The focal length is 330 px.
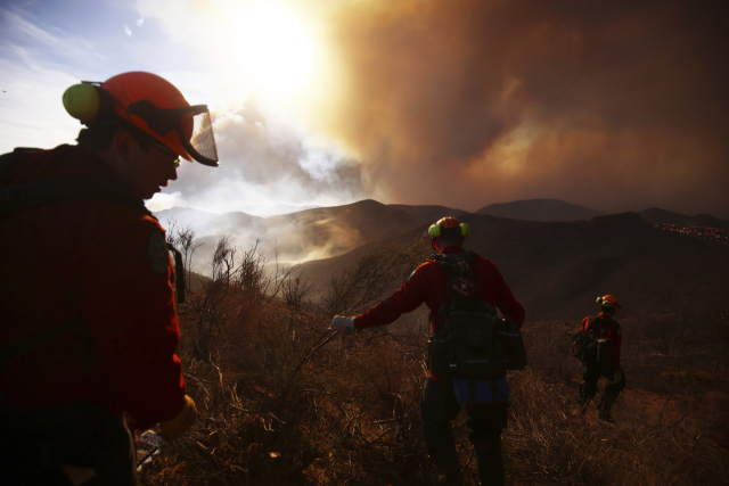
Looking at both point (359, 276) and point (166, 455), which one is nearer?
point (166, 455)

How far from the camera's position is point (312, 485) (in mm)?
2473

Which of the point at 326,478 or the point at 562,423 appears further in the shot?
the point at 562,423

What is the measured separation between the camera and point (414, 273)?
2643 mm

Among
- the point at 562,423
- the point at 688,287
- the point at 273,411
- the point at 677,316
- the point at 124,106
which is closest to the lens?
the point at 124,106

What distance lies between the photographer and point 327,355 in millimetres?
3631

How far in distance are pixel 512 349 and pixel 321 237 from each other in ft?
212

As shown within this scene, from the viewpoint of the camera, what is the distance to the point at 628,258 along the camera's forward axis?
109ft

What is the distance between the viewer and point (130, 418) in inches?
42.6

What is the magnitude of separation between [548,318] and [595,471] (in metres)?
27.4

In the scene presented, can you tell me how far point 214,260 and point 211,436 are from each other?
239 inches

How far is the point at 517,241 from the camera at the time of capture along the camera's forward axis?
4194 centimetres

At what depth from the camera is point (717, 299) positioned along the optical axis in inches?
834

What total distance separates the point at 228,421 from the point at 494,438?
218 cm

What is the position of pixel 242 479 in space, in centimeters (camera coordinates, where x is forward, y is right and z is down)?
(239, -90, 174)

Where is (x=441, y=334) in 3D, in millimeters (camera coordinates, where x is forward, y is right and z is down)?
(2398, 565, 670)

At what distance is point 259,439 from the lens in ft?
8.79

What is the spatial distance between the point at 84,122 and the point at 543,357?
11793mm

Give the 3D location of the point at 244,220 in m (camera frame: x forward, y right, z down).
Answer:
(77.94, -28.71, -5.44)

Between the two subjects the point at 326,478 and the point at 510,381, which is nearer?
the point at 326,478

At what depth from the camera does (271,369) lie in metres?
3.47

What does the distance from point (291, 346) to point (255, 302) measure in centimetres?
394

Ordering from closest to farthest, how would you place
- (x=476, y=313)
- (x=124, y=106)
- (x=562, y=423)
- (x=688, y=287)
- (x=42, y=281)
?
(x=42, y=281), (x=124, y=106), (x=476, y=313), (x=562, y=423), (x=688, y=287)
